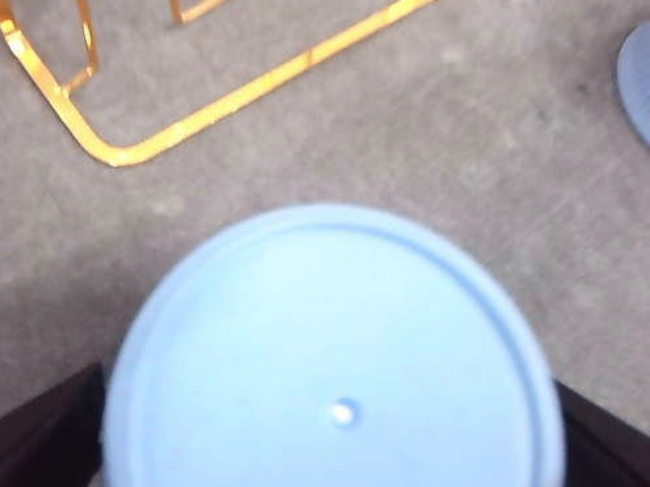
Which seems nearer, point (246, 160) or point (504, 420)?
point (504, 420)

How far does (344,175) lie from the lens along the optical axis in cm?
21.1

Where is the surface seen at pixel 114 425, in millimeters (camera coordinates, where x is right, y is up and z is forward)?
(-27, -23, 76)

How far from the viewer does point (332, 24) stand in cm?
23.3

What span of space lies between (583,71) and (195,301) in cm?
22.4

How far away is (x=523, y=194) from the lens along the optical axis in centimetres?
22.3

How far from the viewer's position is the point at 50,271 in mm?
180

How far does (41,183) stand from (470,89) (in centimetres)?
16.0

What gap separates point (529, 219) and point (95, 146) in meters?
0.154

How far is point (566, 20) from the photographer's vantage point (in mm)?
259

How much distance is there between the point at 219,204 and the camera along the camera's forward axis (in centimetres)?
19.8

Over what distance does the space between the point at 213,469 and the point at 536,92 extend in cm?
21.2

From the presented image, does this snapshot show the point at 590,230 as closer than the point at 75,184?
No

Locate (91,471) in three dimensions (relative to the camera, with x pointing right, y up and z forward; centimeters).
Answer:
(-4.3, -4.2, 10.9)

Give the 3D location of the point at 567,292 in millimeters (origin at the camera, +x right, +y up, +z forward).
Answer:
(85, -17, 212)

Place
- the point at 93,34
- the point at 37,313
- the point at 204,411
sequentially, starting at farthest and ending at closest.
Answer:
1. the point at 93,34
2. the point at 37,313
3. the point at 204,411

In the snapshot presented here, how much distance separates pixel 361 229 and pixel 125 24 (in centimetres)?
16.8

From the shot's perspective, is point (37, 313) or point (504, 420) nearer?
point (504, 420)

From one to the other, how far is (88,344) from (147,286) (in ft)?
0.078

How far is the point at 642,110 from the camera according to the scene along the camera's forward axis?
0.792 ft

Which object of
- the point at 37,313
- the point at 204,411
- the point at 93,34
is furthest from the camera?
the point at 93,34

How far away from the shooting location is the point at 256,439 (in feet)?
0.257

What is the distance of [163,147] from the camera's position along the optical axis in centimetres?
20.0
